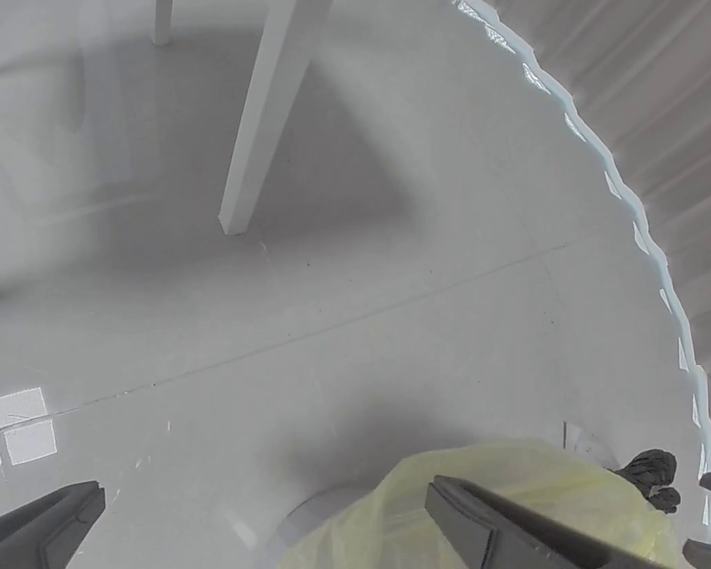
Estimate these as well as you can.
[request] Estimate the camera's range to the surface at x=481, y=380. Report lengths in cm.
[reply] It's roughly 45.9 centimetres from the lens.
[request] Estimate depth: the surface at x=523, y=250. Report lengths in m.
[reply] The depth is 0.613 metres.
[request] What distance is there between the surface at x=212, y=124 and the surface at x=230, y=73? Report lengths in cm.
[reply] About 12.6 centimetres, straight-line.
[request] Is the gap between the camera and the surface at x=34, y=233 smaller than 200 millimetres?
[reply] No.
